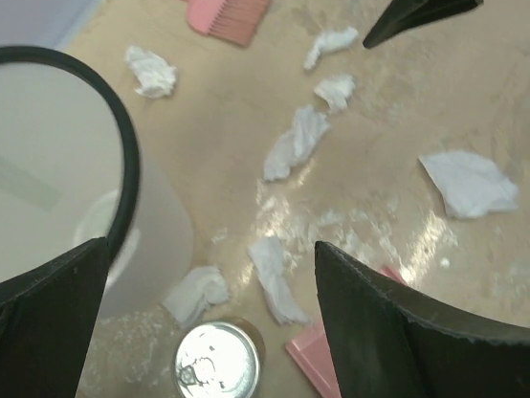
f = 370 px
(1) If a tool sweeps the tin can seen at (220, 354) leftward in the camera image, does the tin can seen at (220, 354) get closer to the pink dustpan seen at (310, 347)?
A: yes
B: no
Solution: B: no
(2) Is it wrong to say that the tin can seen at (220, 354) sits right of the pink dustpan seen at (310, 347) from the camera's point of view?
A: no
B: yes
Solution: B: yes
